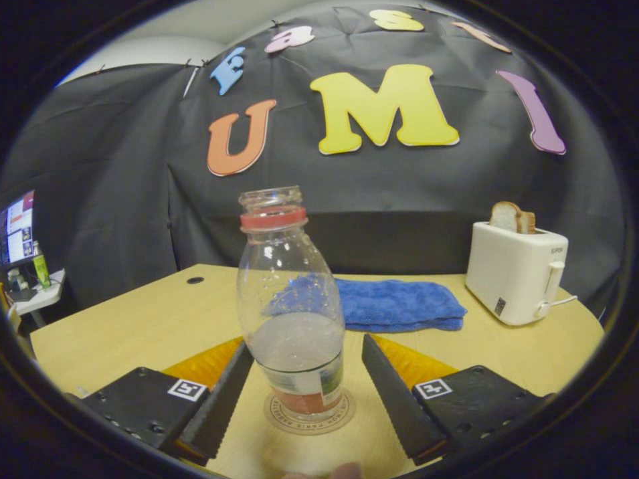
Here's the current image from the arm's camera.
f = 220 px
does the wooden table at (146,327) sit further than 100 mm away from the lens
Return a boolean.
true
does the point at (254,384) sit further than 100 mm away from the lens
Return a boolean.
true
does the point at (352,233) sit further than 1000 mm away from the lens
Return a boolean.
false
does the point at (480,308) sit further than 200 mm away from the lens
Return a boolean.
true
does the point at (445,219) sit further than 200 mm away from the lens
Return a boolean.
true
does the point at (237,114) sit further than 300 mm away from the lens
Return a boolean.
true
